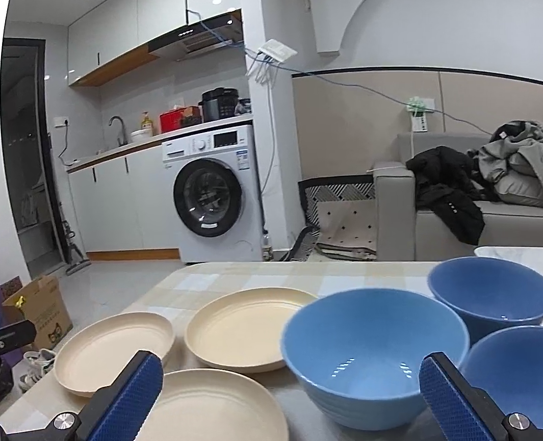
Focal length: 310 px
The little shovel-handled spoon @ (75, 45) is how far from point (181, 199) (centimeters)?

Not in this picture

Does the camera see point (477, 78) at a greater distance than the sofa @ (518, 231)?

Yes

